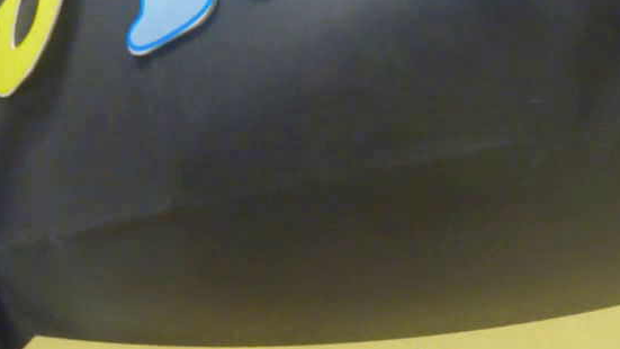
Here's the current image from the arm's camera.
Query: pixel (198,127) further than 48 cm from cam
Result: No.
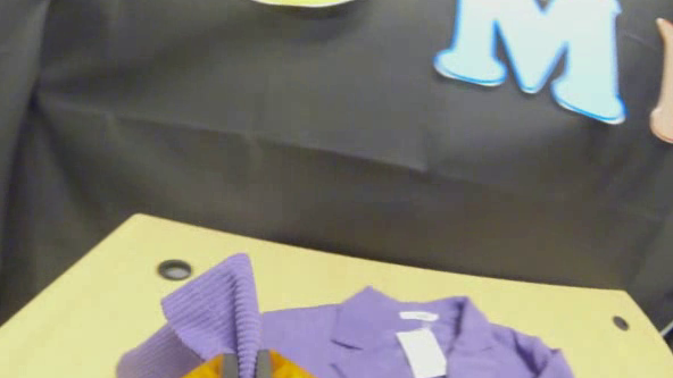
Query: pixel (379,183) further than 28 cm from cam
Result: Yes.
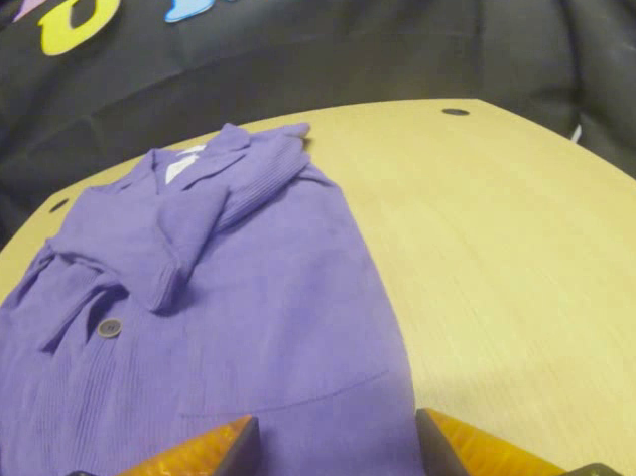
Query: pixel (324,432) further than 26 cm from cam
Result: No.
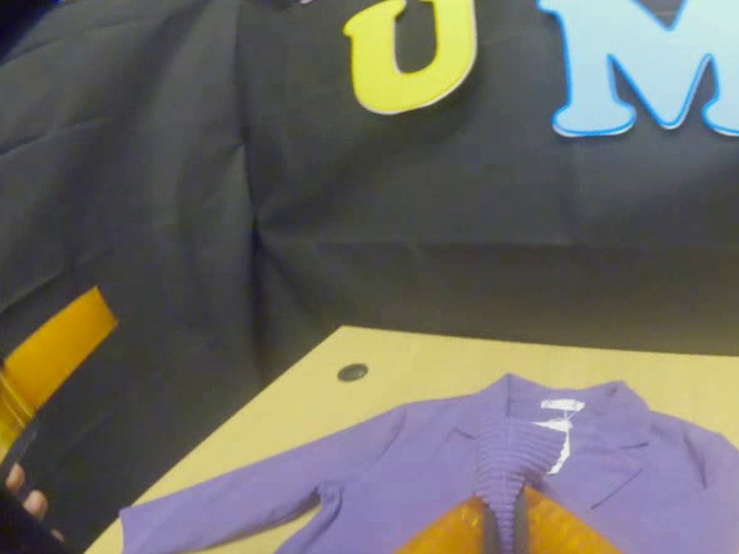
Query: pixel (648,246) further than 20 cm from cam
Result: Yes.
